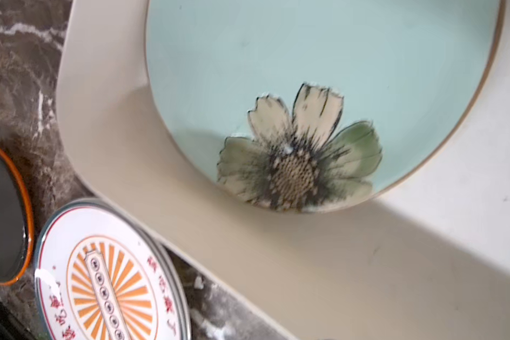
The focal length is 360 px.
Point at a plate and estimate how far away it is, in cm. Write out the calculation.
Location: (325, 8)
Edges: (147, 22), (499, 22)
Span in pixels = 499 - 147 = 352 px
Actual span ~ 19.9 cm
Depth = focal length * actual span / span in pixels = 360 * 19.9 / 352 = 20.4 cm
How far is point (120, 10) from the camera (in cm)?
23.8
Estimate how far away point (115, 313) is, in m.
0.331
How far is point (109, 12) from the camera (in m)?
0.231
